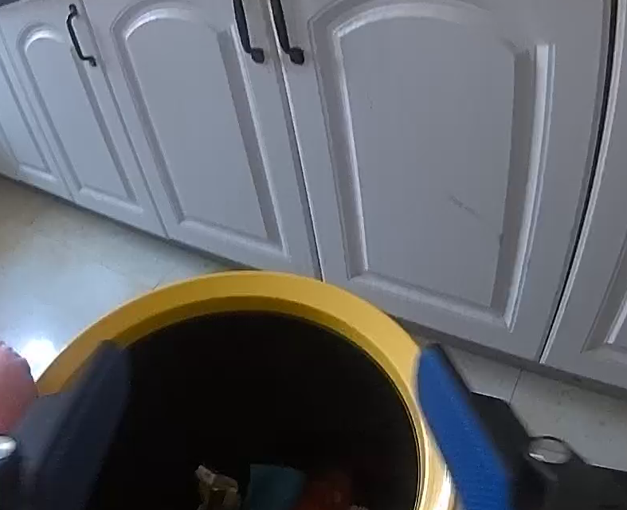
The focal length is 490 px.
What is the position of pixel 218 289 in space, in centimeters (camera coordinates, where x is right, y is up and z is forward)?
(-6.6, -2.5, 33.9)

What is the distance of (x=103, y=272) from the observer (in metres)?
1.168

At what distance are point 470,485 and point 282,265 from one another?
82.1cm

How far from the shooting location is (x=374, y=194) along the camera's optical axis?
2.174 feet

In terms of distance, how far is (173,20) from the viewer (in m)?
0.628

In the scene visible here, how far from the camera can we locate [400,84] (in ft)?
1.718

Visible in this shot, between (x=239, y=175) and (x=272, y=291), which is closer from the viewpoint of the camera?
(x=272, y=291)

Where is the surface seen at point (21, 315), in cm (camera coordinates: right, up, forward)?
(-74.3, -16.7, 109.0)

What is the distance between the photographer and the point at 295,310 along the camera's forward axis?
12.85 inches

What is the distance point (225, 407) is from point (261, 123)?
426 millimetres

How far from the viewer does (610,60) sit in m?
0.374

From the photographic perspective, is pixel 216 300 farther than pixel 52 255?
No

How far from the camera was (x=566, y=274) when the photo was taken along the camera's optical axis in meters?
0.569

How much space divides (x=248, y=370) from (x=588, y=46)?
1.383 feet

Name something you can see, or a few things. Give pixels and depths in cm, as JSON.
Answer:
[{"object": "bin", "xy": [244, 290], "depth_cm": 33.5}]

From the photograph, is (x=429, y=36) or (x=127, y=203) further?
(x=127, y=203)

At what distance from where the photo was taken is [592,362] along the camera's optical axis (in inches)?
24.99

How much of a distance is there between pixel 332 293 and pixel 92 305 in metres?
0.952
